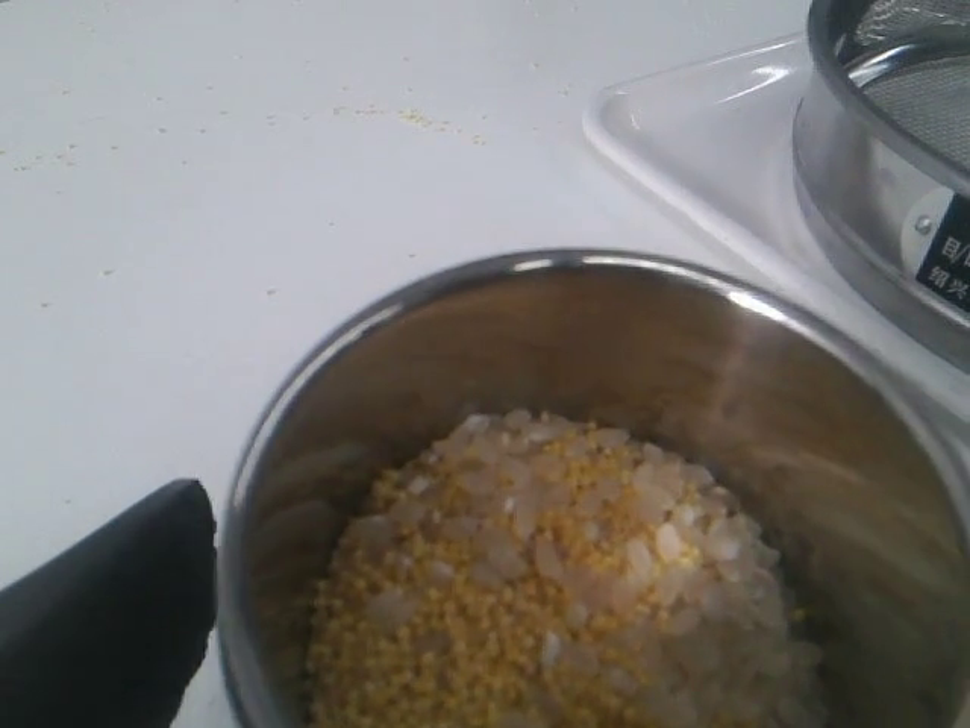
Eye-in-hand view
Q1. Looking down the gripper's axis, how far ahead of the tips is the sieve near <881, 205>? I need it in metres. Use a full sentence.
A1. The sieve near <881, 205> lies ahead of the gripper tips, along the gripper axis, by 0.078 metres.

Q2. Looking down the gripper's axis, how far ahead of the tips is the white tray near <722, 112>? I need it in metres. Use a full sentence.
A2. The white tray near <722, 112> lies ahead of the gripper tips, along the gripper axis, by 0.178 metres.

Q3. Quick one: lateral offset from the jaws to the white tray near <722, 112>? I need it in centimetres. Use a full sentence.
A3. The left/right gap between the gripper fingers and the white tray near <722, 112> measures 8.4 centimetres right.

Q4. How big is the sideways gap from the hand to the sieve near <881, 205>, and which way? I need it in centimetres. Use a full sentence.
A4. For the fingers to line up with the sieve near <881, 205>, the hand should shift 9.3 centimetres right.

